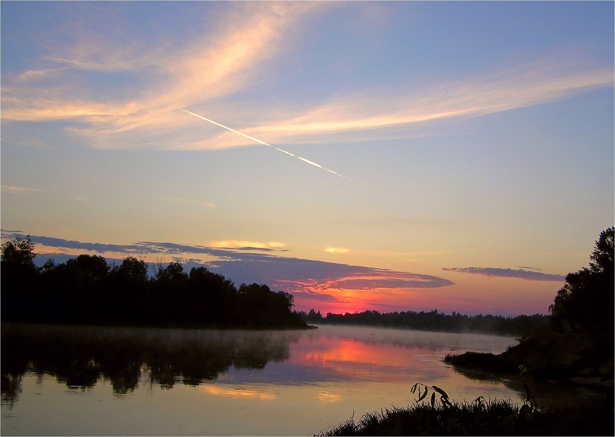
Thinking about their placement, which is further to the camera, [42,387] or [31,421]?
[42,387]

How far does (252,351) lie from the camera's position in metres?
45.9

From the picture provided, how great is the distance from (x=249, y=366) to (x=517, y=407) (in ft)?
65.9

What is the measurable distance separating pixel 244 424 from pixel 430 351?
50643 millimetres

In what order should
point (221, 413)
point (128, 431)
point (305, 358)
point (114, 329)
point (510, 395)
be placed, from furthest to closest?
1. point (114, 329)
2. point (305, 358)
3. point (510, 395)
4. point (221, 413)
5. point (128, 431)

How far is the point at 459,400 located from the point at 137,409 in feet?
40.0

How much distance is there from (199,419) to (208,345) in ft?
110

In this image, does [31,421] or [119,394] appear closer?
[31,421]

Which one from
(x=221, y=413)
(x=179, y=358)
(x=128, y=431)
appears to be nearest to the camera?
(x=128, y=431)

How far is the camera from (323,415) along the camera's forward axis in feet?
58.0

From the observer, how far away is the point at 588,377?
1152 inches

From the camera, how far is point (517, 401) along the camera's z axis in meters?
21.1

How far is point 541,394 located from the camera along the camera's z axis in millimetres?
24422

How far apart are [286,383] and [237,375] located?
3306 mm

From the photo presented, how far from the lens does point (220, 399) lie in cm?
1989

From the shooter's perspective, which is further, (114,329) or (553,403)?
(114,329)

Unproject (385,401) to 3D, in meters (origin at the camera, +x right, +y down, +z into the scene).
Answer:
(3.04, 7.14, 20.80)

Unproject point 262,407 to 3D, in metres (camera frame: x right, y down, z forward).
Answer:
(-1.56, 6.62, 18.67)

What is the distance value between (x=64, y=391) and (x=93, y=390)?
101 cm

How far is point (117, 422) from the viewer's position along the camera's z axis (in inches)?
610

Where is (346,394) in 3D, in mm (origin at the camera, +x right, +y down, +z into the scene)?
(1650, 7400, 22422)

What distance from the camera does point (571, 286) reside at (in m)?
55.8

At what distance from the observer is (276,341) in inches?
2707
